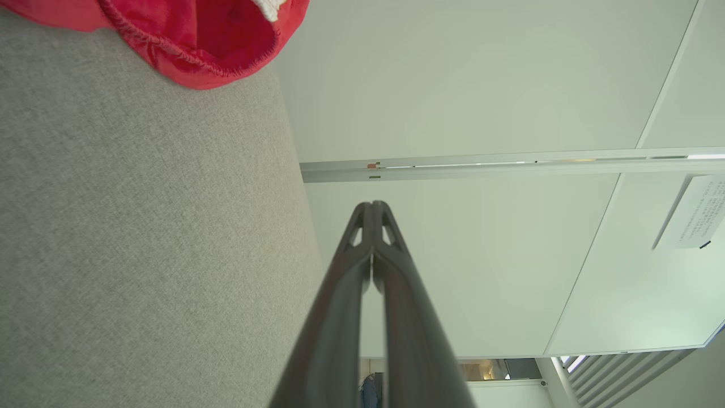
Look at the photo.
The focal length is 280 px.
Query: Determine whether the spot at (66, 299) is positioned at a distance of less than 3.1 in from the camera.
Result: No.
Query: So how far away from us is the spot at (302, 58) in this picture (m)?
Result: I'd estimate 0.675 m.
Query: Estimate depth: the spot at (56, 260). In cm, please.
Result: 12.6 cm, roughly.
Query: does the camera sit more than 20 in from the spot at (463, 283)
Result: Yes.
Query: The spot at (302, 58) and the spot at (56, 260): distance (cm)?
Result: Looks like 66.3 cm.
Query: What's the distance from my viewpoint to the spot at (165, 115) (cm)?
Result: It's roughly 18.6 cm from the lens.
